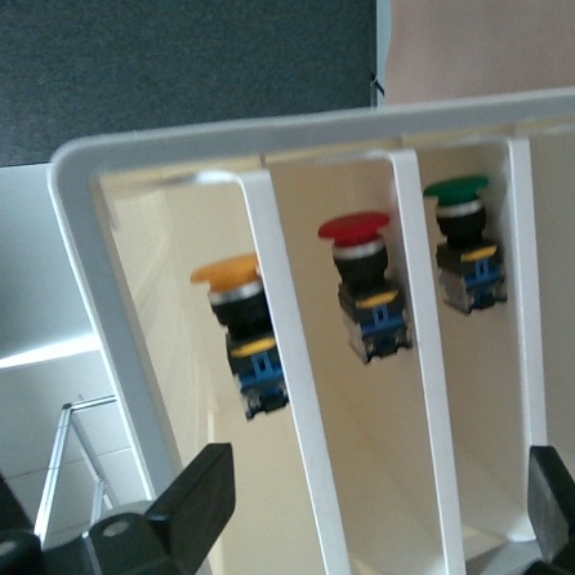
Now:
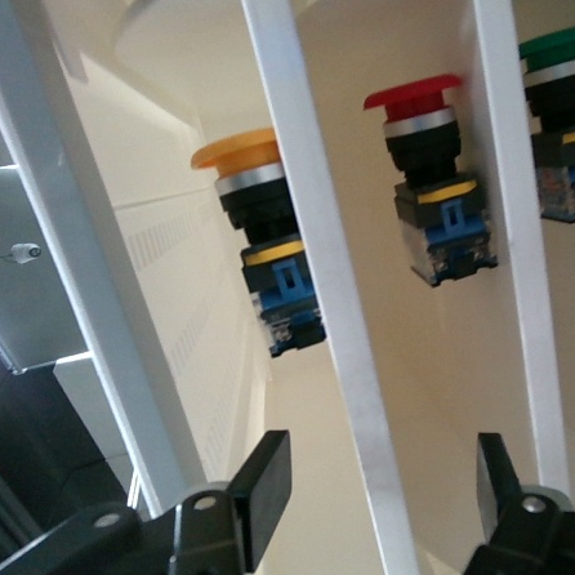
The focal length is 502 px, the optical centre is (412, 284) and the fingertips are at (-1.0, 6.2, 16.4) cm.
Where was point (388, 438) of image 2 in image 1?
[331, 479]
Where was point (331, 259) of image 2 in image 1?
[297, 362]
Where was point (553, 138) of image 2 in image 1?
[455, 255]
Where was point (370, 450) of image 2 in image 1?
[318, 486]
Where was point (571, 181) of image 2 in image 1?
[467, 286]
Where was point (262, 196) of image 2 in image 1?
[243, 306]
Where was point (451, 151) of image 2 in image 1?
[381, 268]
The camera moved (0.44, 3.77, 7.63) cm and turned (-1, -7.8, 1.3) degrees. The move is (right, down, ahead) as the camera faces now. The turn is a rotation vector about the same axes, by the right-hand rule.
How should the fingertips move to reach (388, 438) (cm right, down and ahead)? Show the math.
Same point in image 1: (331, 479)
Lens distortion: small
Without the rotation = (331, 479) rotated by (1, 7.8, -1.3) degrees = (405, 468)
Shift in y = 468 - 438 = 30 px
Pixels from centre = 468 - 284 = 184 px
Depth = (focal length * move down - pixels from centre * move ahead) / shift = (502 * 3.77 - 184 * 7.63) / 30 = (1892.54 - 1403.92) / 30 = 488.62 / 30 = 16.3 cm
Right of the camera = (x - centre x) * depth / focal length = (388 - 412) * 16.3 / 502 = -0.8 cm
Down from the camera = (y - centre y) * depth / focal length = (438 - 284) * 16.3 / 502 = 5.0 cm
Offset = (right, down, depth) - fingertips = (-0.8, 5.0, 16.3) - (-1.0, 6.2, 16.4) = (0.2, -1.2, -0.1) cm
Would the fingertips close on that exact spot? maybe
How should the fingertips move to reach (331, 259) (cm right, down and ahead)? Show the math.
Same point in image 1: (297, 362)
Lens distortion: small
Without the rotation = (297, 362) rotated by (1, 7.8, -1.3) degrees = (369, 353)
Shift in y = 353 - 259 = 94 px
Pixels from centre = 353 - 284 = 69 px
Depth = (focal length * move down - pixels from centre * move ahead) / shift = (502 * 3.77 - 69 * 7.63) / 94 = (1892.54 - 526.47) / 94 = 1366.07 / 94 = 14.5 cm
Right of the camera = (x - centre x) * depth / focal length = (331 - 412) * 14.5 / 502 = -2.3 cm
Down from the camera = (y - centre y) * depth / focal length = (259 - 284) * 14.5 / 502 = -0.7 cm
Offset = (right, down, depth) - fingertips = (-2.3, -0.7, 14.5) - (-1.0, 6.2, 16.4) = (-1.3, -6.9, -1.9) cm
Would the fingertips close on that exact spot? no
